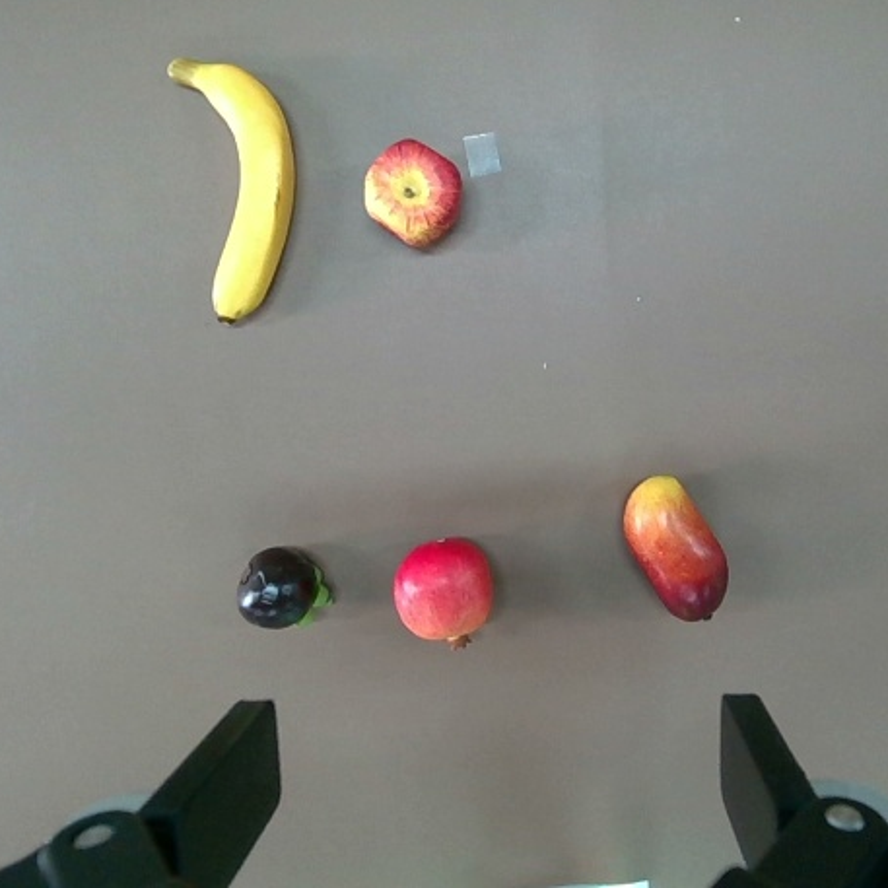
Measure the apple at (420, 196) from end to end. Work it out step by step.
Physical size ≈ 7.0 cm
Opposite edges: (373, 162), (456, 223)
Size in pixels = √((456 - 373)² + (223 - 162)²) = 103 px
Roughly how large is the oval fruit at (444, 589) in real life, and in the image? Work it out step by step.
Physical size ≈ 7.4 cm
Opposite edges: (444, 539), (444, 638)
Size in pixels = 638 - 539 = 99 px
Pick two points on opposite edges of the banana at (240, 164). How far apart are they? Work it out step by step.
Physical size ≈ 16.3 cm
Opposite edges: (221, 64), (265, 293)
Size in pixels = √((265 - 221)² + (293 - 64)²) = 233 px
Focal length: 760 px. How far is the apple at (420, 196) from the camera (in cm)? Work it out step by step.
Depth = focal length × physical size / size in pixels = 760 × 7.0 / 103 = 51.7 cm
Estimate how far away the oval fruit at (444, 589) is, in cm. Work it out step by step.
Depth = focal length × physical size / size in pixels = 760 × 7.4 / 99 = 56.8 cm
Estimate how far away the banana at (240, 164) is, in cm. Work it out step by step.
Depth = focal length × physical size / size in pixels = 760 × 16.3 / 233 = 53.2 cm
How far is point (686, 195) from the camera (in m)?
0.58
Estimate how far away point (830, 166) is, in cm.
57.8
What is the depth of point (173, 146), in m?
0.56
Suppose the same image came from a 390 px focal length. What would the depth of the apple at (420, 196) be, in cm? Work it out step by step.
Depth = focal length × physical size / size in pixels = 390 × 7.0 / 103 = 26.5 cm
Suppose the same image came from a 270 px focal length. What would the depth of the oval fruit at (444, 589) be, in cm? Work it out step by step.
Depth = focal length × physical size / size in pixels = 270 × 7.4 / 99 = 20.2 cm
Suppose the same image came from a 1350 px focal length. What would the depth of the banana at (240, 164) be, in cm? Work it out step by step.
Depth = focal length × physical size / size in pixels = 1350 × 16.3 / 233 = 94.4 cm
